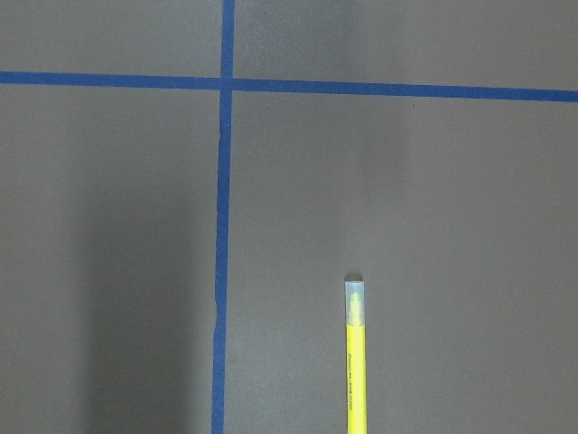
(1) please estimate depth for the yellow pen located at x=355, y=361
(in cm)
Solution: 35.0 cm
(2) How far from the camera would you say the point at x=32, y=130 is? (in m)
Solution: 0.345 m
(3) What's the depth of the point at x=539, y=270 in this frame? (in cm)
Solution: 36.3 cm
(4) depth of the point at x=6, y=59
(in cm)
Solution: 34.4 cm
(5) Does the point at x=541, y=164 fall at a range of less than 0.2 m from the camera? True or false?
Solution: false
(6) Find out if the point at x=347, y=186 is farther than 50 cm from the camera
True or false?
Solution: false
